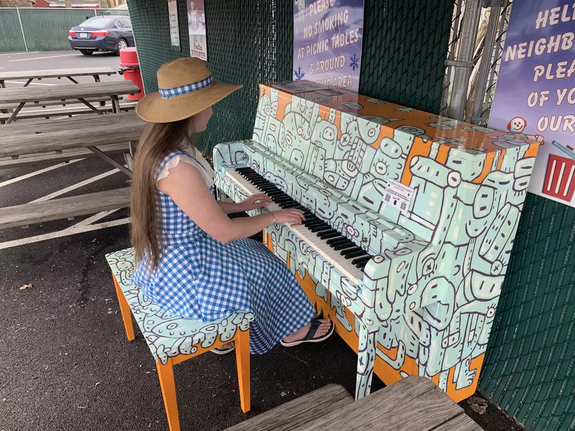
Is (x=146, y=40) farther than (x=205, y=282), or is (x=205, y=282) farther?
(x=146, y=40)

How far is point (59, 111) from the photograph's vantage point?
7.14 m

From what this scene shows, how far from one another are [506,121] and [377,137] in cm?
53

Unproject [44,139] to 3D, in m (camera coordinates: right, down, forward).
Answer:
(-2.08, -0.65, 3.65)

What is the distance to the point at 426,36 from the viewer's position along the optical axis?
2098 mm

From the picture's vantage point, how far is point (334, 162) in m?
2.12

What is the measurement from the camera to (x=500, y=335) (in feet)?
6.90

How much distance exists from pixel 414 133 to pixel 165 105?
1.06m

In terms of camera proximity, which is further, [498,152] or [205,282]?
[205,282]

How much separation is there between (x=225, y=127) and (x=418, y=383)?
4412mm

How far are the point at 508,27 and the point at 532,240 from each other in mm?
887

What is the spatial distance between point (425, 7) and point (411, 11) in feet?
0.28

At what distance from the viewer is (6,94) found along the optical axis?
5801 millimetres

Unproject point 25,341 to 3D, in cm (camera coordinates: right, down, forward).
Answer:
(-165, 79, 268)

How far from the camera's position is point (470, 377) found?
2.10 m

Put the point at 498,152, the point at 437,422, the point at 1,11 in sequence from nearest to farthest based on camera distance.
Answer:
the point at 437,422, the point at 498,152, the point at 1,11

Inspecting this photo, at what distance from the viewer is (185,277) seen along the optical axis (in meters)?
1.91

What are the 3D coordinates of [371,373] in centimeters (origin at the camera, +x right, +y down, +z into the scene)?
(37, 70, 188)

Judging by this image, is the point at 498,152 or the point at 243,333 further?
the point at 243,333

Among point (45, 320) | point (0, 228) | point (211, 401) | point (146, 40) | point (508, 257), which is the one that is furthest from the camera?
point (146, 40)

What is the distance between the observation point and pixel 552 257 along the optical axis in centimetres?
179

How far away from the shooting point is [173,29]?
19.5ft

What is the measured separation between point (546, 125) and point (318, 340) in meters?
1.67
